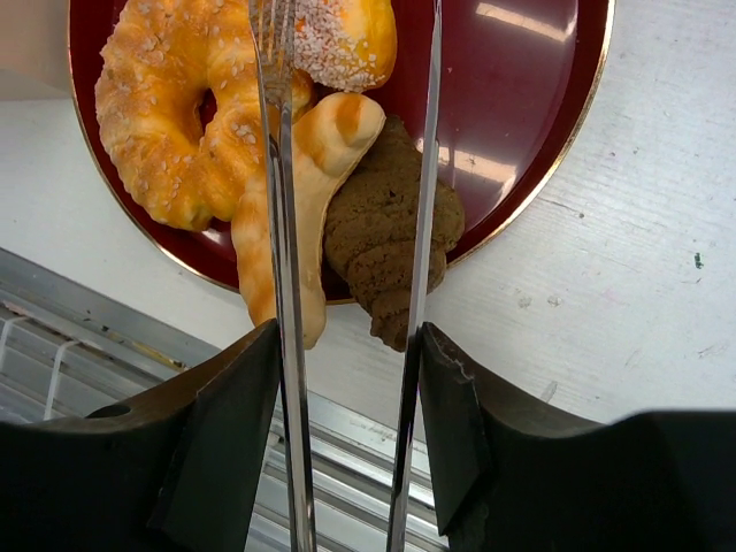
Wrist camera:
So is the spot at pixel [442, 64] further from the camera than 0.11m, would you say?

yes

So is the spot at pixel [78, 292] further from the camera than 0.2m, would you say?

yes

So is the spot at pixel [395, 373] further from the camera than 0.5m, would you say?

no

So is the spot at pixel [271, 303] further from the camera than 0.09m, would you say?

yes

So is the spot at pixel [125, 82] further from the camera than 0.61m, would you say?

no

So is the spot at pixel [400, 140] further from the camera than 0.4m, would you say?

no

